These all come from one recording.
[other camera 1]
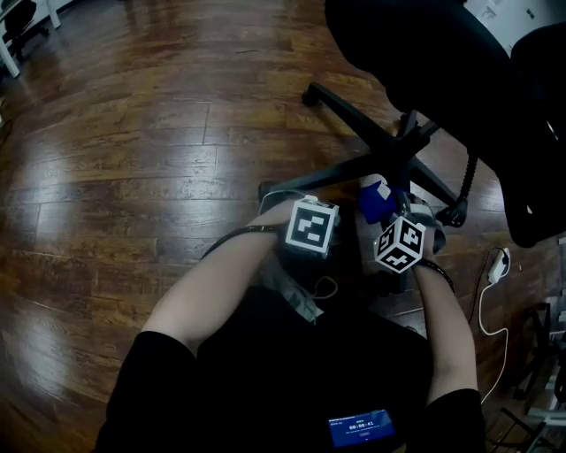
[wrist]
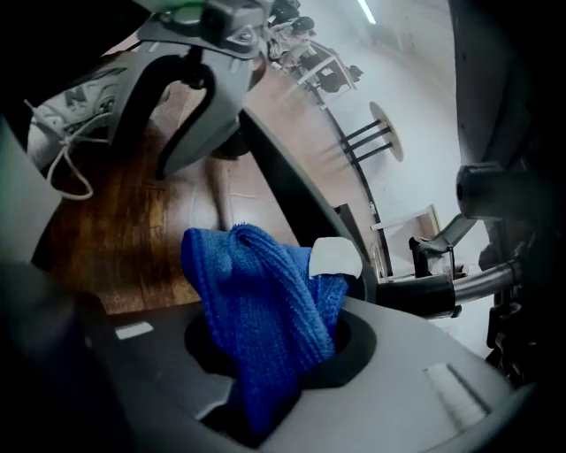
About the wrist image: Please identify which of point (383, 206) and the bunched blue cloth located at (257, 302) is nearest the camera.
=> the bunched blue cloth located at (257, 302)
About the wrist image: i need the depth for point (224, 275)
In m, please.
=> 0.064m
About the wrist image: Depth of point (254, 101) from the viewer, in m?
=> 0.401m
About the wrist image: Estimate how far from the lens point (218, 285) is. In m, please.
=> 0.061m
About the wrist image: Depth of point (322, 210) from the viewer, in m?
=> 0.138m
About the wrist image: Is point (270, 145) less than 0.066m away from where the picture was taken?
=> no
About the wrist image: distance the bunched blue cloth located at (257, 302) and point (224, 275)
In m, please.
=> 0.022m
